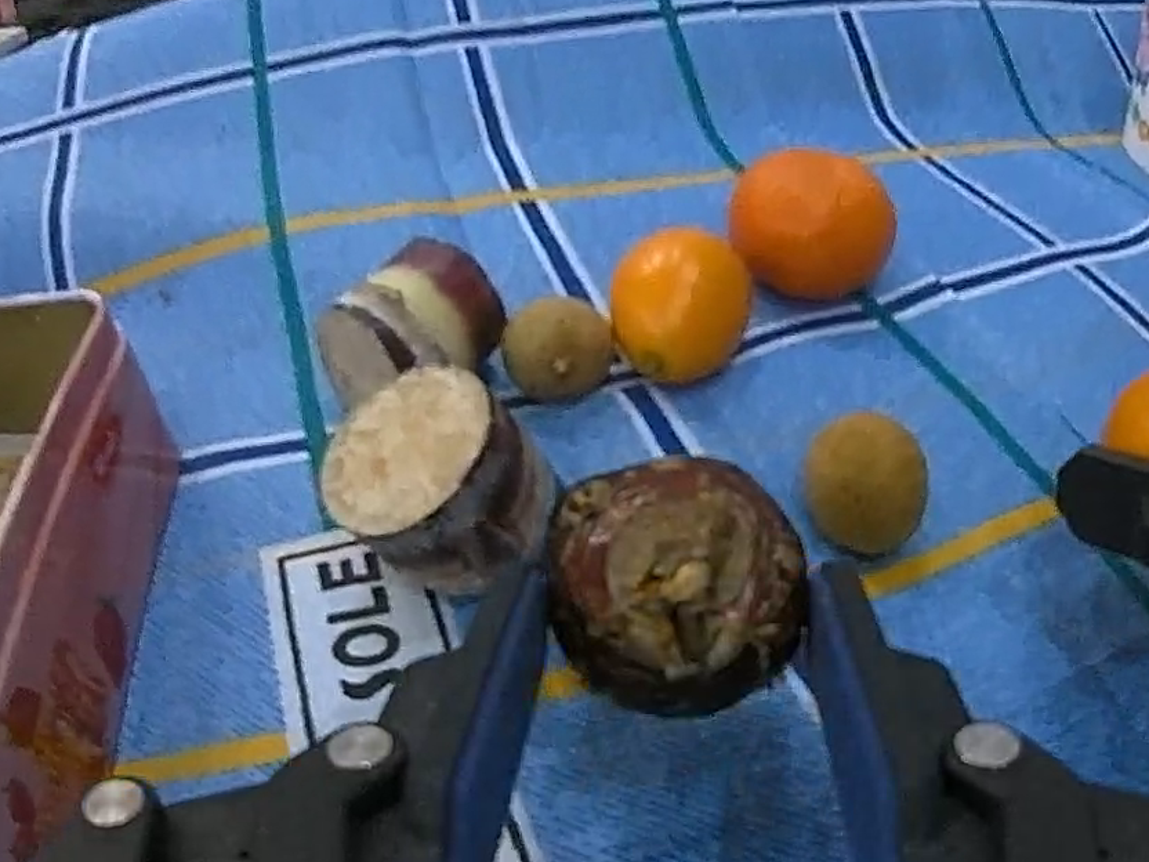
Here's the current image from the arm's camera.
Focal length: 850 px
1. Tell me how wide the dark brown fruit @ <680, 567> is.
(A) 68 mm (B) 36 mm
B
2. From this vantage point, how far off is the dark brown fruit @ <680, 567>?
(A) 112 mm (B) 191 mm
A
